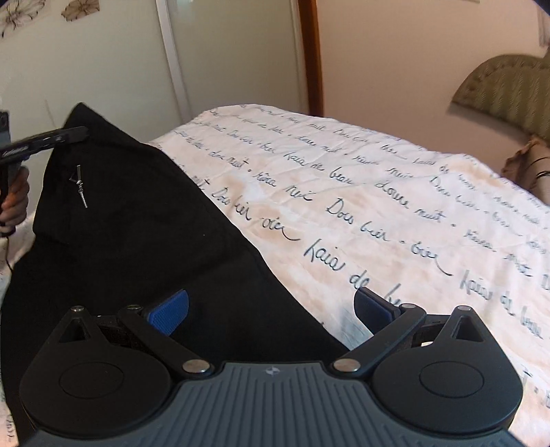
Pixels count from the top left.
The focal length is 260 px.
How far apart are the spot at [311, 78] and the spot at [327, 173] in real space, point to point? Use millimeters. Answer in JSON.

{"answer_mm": 1148}

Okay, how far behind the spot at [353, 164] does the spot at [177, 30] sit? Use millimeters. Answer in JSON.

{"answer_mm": 313}

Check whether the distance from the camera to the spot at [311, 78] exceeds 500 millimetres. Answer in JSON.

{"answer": true}

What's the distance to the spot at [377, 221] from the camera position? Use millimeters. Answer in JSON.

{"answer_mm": 253}

